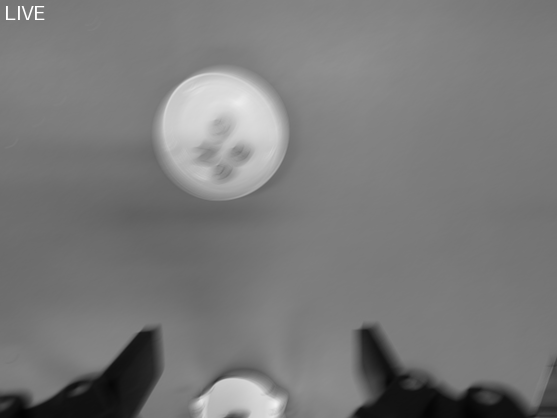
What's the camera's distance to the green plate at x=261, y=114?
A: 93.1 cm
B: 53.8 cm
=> B: 53.8 cm
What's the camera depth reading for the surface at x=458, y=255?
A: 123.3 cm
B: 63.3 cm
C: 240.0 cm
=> B: 63.3 cm
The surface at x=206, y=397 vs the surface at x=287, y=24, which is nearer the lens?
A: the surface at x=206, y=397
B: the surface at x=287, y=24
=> B: the surface at x=287, y=24
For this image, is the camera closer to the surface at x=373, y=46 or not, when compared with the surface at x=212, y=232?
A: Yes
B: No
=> A: Yes
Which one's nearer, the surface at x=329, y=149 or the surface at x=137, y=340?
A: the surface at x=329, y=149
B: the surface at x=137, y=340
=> B: the surface at x=137, y=340
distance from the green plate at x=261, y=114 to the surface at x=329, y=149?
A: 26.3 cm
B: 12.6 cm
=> B: 12.6 cm
